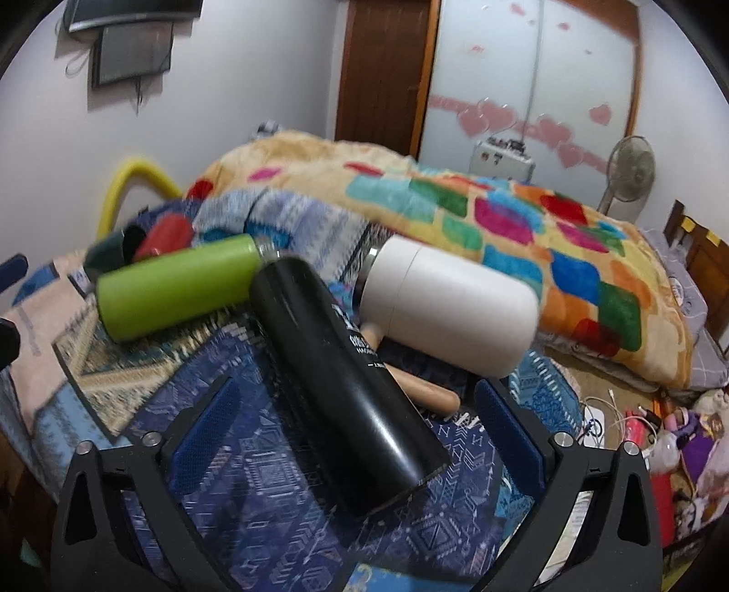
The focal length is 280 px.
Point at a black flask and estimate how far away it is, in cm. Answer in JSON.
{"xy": [376, 449], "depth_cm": 11.7}
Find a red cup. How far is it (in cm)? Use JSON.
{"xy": [173, 233], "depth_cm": 27.1}
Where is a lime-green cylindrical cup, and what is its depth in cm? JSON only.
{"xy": [148, 297], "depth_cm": 19.1}
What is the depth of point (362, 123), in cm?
230.3
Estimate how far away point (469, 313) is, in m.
0.18
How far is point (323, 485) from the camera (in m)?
0.15
